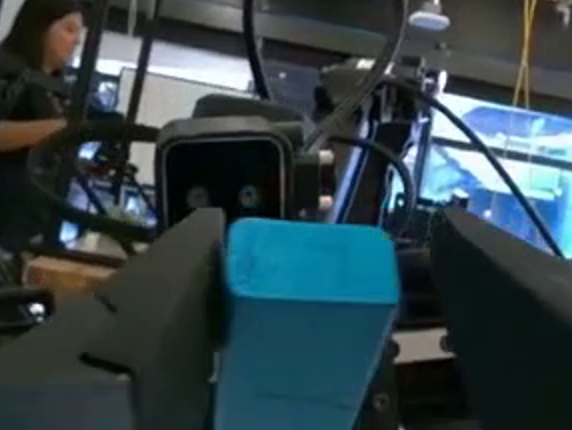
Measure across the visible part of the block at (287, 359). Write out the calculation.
Actual size ≈ 2.3 cm
Endpoints: (221, 355), (377, 366)
Size in pixels = sqrt((377 - 221)^2 + (366 - 355)^2) = 156 px
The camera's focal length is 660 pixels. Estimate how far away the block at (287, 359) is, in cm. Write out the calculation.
Distance = focal length * actual size / size in pixels = 660 * 2.3 / 156 = 9.7 cm
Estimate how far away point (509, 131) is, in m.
4.432
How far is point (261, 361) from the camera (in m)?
0.096
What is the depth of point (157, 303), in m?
0.073
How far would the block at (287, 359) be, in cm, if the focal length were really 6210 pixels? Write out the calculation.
Distance = focal length * actual size / size in pixels = 6210 * 2.3 / 156 = 91.6 cm
